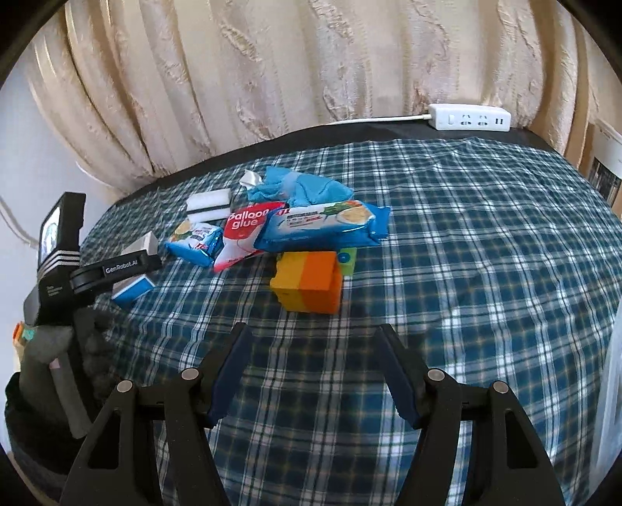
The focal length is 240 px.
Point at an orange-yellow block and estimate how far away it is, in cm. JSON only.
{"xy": [309, 286], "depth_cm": 14.6}
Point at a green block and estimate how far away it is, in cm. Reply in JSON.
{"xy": [346, 259], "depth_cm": 17.4}
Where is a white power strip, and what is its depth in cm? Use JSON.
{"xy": [470, 117], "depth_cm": 29.9}
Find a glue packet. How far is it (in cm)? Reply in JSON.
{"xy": [243, 234], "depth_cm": 21.3}
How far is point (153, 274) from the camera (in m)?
0.250
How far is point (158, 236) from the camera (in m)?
0.307
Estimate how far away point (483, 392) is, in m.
0.061
